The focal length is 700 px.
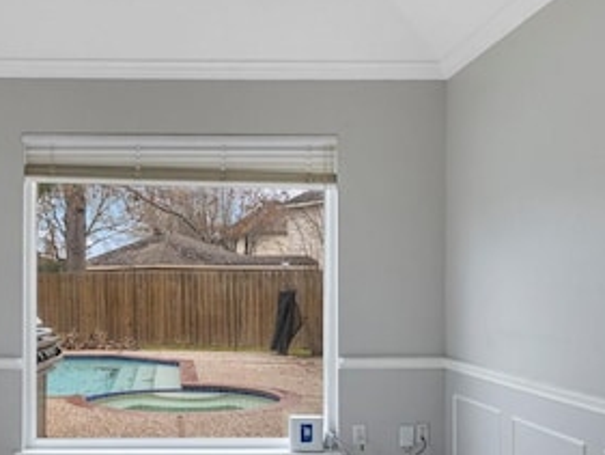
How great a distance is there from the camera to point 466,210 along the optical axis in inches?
156

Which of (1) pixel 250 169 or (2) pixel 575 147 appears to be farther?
(1) pixel 250 169

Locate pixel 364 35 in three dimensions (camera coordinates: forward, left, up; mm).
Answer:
(3949, -297, 996)

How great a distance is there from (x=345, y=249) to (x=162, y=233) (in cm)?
106

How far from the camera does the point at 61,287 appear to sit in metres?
3.93

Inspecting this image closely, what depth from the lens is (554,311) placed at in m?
3.10

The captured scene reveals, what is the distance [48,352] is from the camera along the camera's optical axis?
387 centimetres

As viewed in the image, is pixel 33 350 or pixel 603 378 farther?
pixel 33 350

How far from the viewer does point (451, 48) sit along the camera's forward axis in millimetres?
4012

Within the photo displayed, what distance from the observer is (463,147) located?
4006 millimetres

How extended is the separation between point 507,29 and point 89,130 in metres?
2.15

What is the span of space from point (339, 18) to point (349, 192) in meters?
0.93

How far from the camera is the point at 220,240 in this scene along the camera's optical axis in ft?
13.6

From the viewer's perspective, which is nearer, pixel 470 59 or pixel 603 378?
pixel 603 378

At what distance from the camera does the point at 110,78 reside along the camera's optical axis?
3.87 m

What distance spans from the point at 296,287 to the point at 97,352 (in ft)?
4.06

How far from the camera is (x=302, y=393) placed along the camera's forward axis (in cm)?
414

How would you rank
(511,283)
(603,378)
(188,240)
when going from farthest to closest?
(188,240)
(511,283)
(603,378)

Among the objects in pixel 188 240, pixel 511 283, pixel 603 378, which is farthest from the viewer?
pixel 188 240

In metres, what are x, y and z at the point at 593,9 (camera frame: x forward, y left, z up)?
(2.96, -1.05, 0.79)

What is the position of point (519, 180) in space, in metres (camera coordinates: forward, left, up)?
(3.43, -0.95, 0.20)

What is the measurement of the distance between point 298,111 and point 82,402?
2.09 metres

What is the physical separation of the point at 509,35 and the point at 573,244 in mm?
1112
